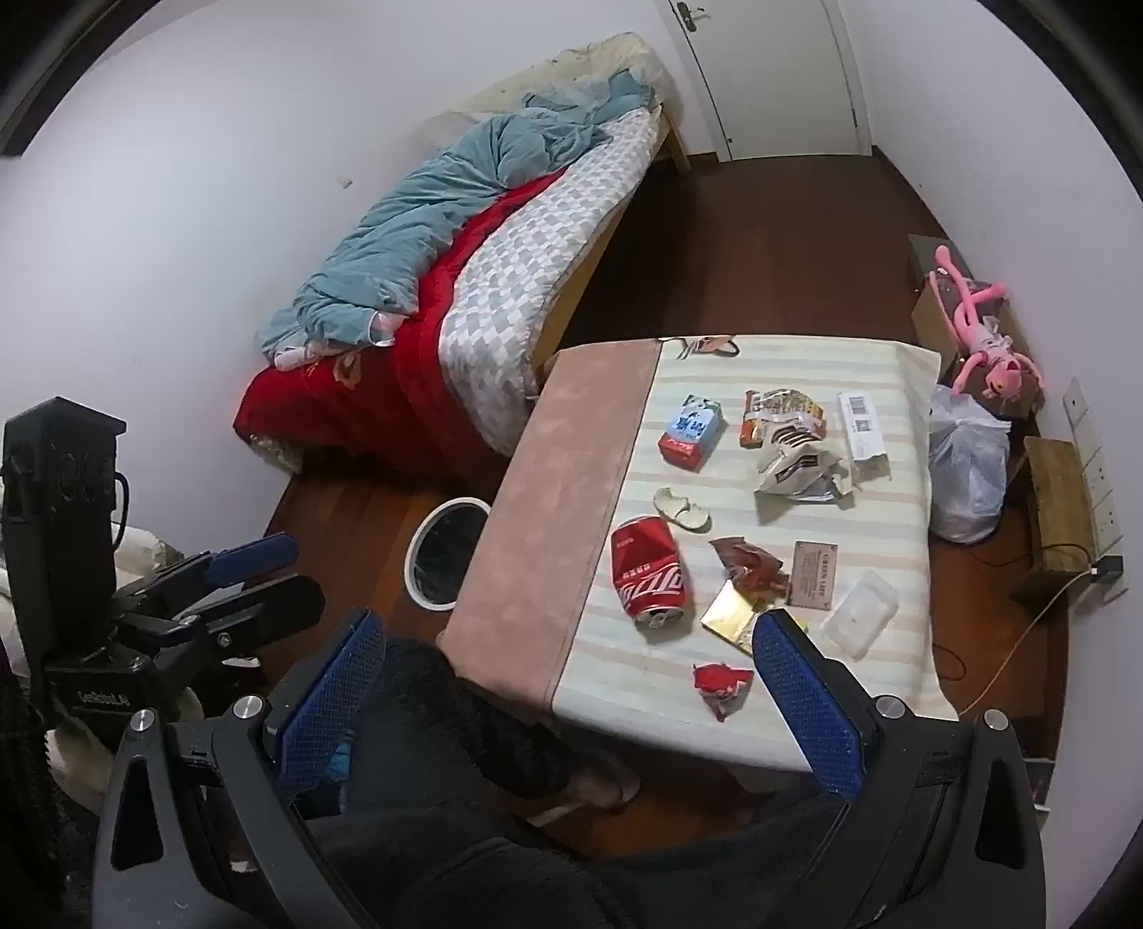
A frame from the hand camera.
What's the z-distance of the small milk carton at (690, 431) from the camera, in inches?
20.9 in
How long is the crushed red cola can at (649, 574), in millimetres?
117 mm
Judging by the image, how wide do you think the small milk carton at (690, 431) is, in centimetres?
6.4 cm
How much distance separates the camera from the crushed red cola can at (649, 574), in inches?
17.5 in
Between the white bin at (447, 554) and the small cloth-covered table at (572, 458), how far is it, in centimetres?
50.6 cm
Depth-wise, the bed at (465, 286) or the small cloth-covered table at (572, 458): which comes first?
the small cloth-covered table
